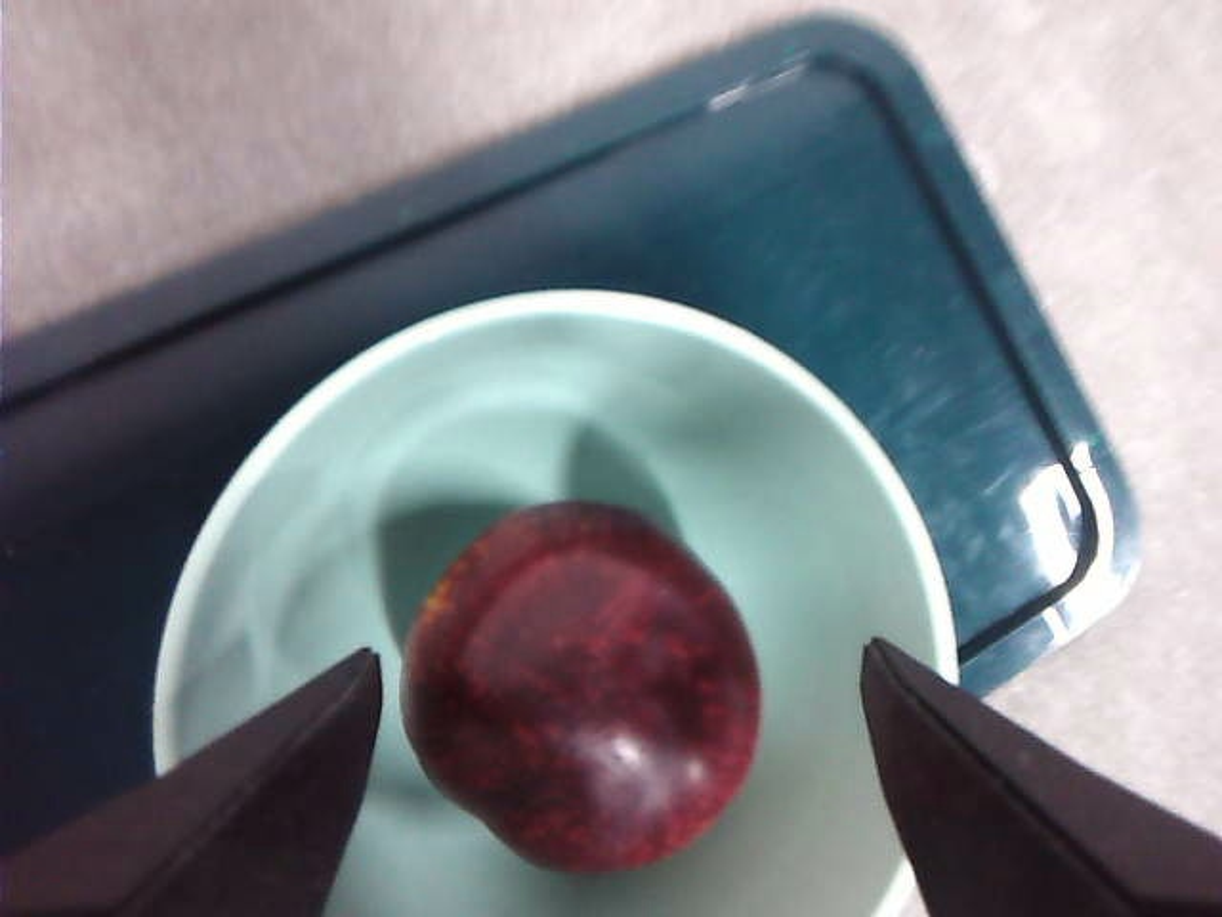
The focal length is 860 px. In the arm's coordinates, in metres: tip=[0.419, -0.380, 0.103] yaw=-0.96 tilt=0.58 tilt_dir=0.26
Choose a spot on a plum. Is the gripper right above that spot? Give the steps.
Plum: at (583, 713)
Where the gripper would land: (620, 665)
Gap right in the image ≈ -0.006 m
Gap up in the image ≈ -0.007 m
Image right, in the arm's axes = (cos(yaw), sin(yaw)) = (cos(-0.96), sin(-0.96)) = (0.574, -0.819)
Image up, in the arm's axes = (-sin(yaw), cos(yaw)) = (0.819, 0.574)
Move = gap right × image right + gap up × image up = -0.006 × (0.574, -0.819) + (-0.007) × (0.819, 0.574) = (-0.009, 0.001) m
Target = tip + move = (0.419, -0.380) + (-0.009, 0.001) = (0.410, -0.379) m
Length of the move = √((-0.009)² + 0.001²) = 0.009 m
Lined up (within 0.02 m)? 0.009 < 0.02, so yes
